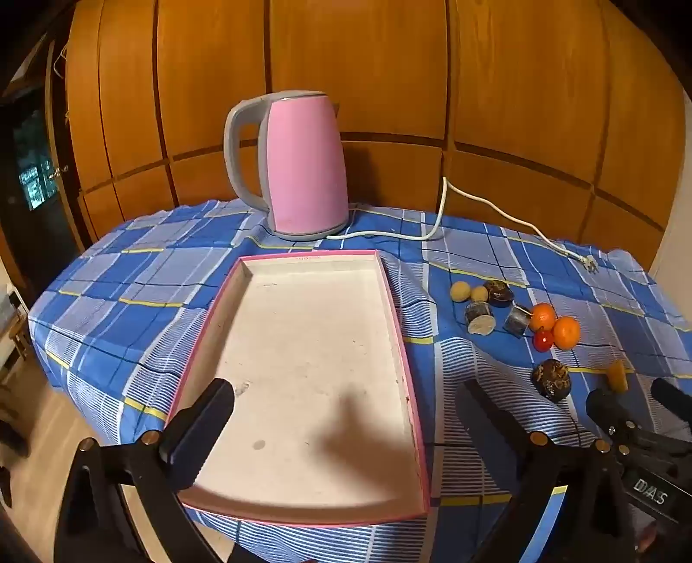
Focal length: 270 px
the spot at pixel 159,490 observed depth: 1.6 inches
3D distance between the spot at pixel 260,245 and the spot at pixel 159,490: 16.5 inches
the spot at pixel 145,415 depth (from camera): 7.4 inches
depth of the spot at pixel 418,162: 19.1 inches
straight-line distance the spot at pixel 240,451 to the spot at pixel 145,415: 4.4 inches
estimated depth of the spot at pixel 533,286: 13.6 inches
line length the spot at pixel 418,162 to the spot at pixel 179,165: 26.0 inches
